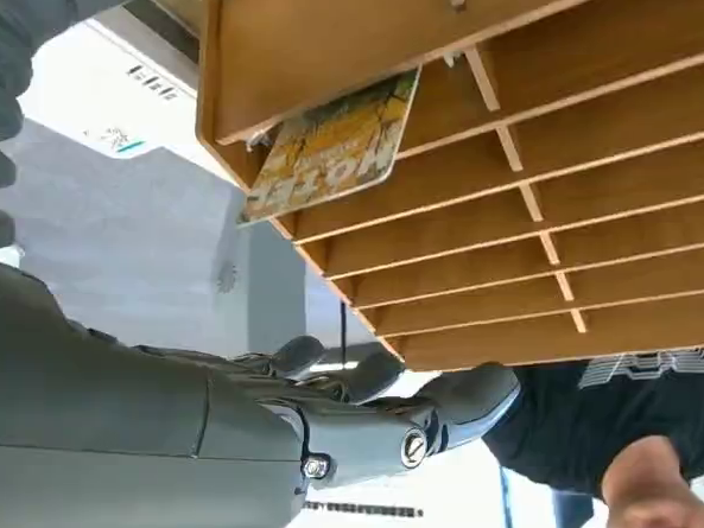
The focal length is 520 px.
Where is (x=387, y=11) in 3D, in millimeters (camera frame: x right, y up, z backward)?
(11, 78, -157)

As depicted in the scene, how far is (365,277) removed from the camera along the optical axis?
25.6 centimetres

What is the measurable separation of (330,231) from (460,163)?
59 millimetres

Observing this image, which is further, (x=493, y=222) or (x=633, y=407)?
(x=633, y=407)

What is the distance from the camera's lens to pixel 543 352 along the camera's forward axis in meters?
0.251

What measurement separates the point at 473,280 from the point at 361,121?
0.100 m

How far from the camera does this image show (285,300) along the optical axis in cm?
148.6

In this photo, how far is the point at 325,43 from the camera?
169 millimetres

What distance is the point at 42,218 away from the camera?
2.390 metres

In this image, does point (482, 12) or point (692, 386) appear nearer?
point (482, 12)

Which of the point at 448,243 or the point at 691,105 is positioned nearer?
the point at 691,105

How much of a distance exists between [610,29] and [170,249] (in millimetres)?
2862

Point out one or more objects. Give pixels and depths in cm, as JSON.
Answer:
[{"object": "yellow printed card", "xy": [335, 150], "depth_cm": 15.2}]

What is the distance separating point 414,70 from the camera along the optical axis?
0.157 meters

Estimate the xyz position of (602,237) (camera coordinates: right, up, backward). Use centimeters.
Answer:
(9.9, 1.0, -20.1)

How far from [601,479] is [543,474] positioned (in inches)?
3.43

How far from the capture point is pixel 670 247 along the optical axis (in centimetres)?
18.7

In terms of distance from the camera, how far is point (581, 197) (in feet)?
0.610
